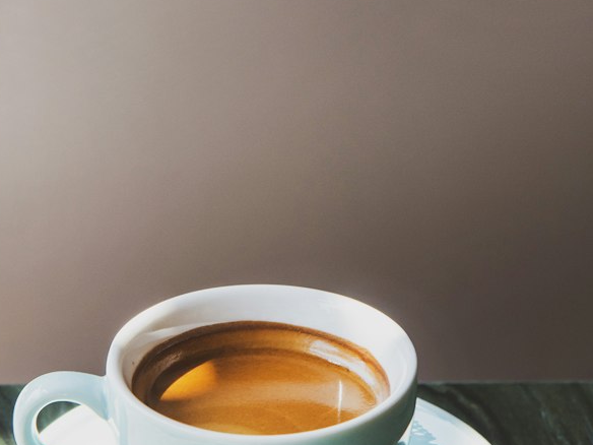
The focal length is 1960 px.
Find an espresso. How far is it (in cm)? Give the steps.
Location: (260, 379)
Edges: (133, 376), (387, 381)
Size in pixels = √((387 − 133)² + (381 − 376)²) = 254 px
Physical size ≈ 7.9 cm
Distance from the camera = focal length × physical size ÷ size in pixels = 1960 × 7.9 ÷ 254 = 61.0 cm
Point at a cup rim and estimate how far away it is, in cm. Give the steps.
Location: (255, 439)
Edges: (105, 365), (414, 380)
Size in pixels = √((414 − 105)² + (380 − 365)²) = 309 px
Physical size ≈ 8.9 cm
Distance from the camera = focal length × physical size ÷ size in pixels = 1960 × 8.9 ÷ 309 = 56.5 cm
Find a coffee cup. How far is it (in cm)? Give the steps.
Location: (231, 409)
Edges: (13, 432), (413, 405)
Size in pixels = √((413 − 13)² + (432 − 405)²) = 401 px
Physical size ≈ 12.0 cm
Distance from the camera = focal length × physical size ÷ size in pixels = 1960 × 12.0 ÷ 401 = 58.7 cm
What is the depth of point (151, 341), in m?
0.61
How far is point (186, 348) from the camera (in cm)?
61.6
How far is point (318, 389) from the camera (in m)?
0.61
